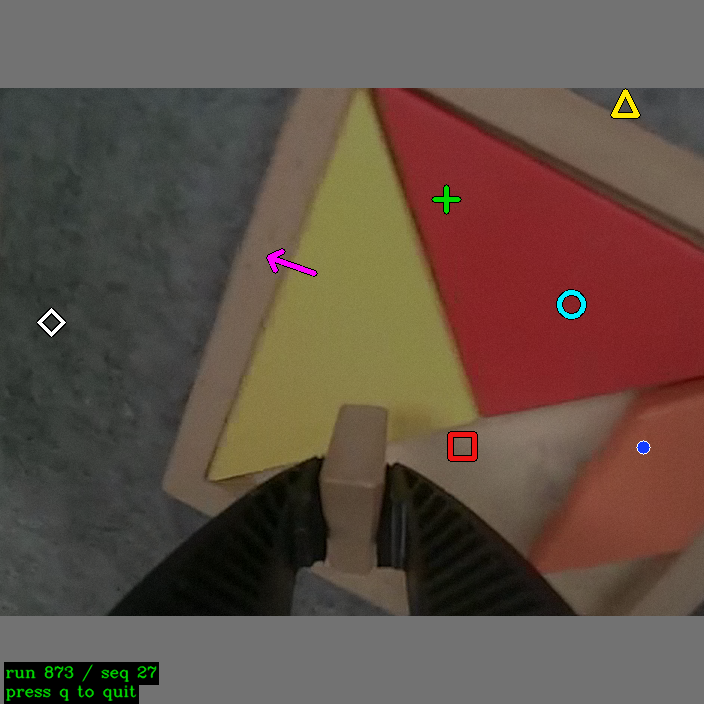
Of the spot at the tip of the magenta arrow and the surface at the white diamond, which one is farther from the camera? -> The surface at the white diamond
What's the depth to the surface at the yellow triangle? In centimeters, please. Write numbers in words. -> Twelve centimetres
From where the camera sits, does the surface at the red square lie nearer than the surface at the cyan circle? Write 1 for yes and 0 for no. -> 0
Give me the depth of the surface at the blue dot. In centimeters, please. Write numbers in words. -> Thirteen centimetres
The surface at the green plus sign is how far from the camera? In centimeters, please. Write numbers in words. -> Thirteen centimetres
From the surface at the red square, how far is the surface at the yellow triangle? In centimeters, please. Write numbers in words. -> Eight centimetres
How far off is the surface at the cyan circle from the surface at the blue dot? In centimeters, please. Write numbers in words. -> Three centimetres
